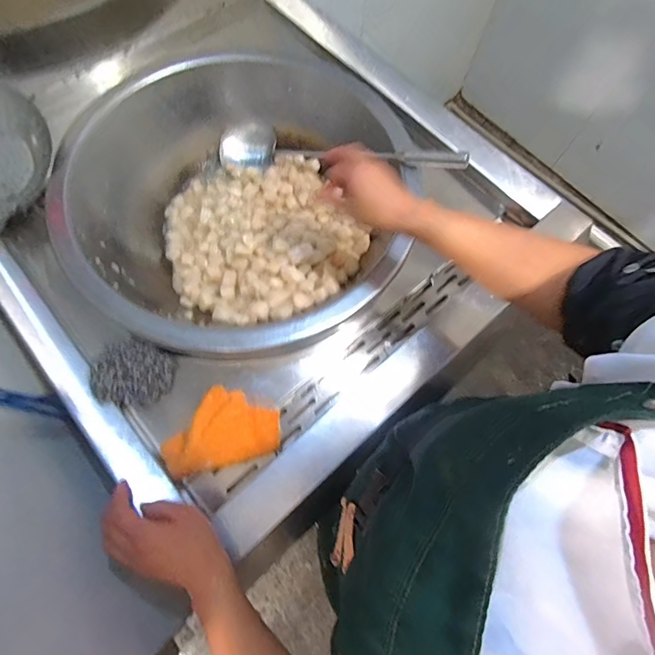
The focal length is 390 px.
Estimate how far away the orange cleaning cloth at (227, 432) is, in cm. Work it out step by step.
Edge pixels: (160, 449), (280, 415)
Physical size ≈ 17.2 cm
Size in the image = √((280 − 160)² + (449 − 415)²) = 125 px
Distance from the camera = focal length × physical size ÷ size in the image = 390 × 17.2 ÷ 125 = 53.7 cm
